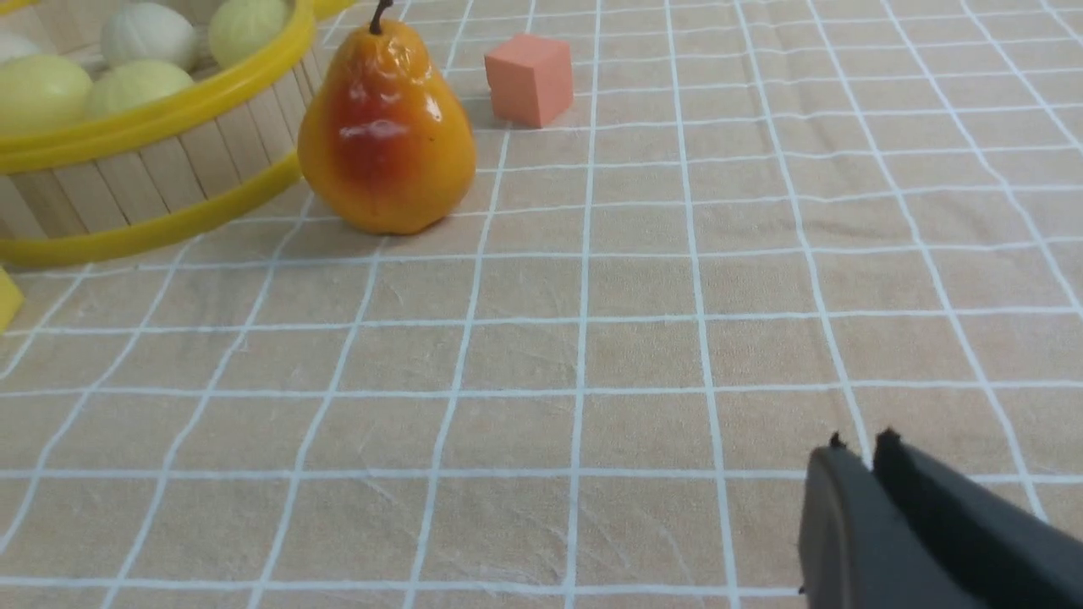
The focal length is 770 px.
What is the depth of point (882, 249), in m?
0.30
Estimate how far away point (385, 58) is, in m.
0.32
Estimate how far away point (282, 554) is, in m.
0.25
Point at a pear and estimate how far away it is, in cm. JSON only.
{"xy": [385, 136], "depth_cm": 32.2}
